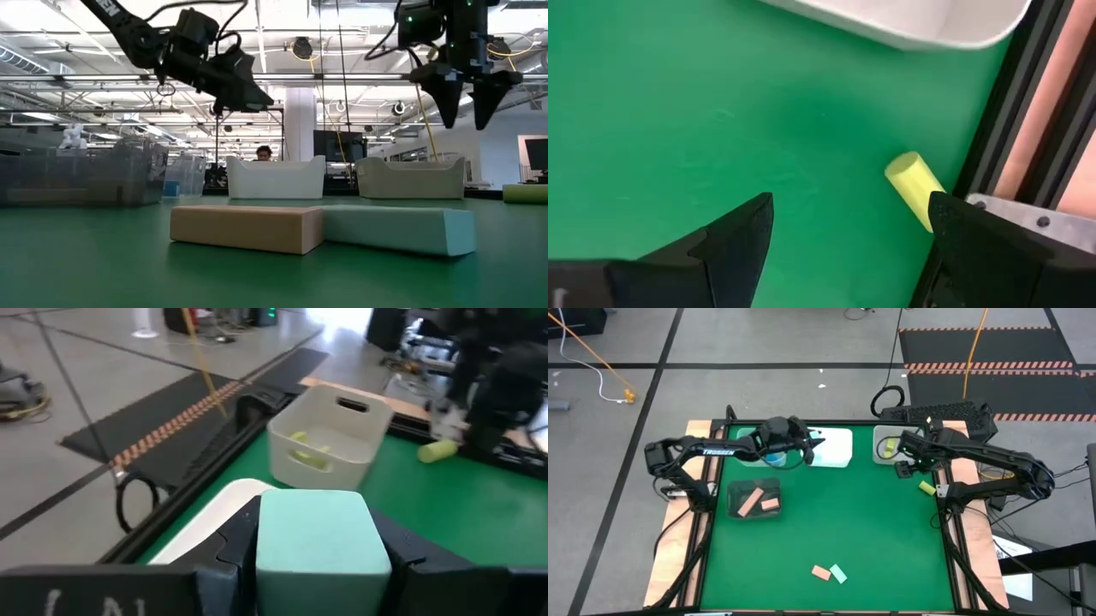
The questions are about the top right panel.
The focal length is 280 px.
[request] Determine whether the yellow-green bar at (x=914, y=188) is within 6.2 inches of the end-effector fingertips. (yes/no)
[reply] Yes.
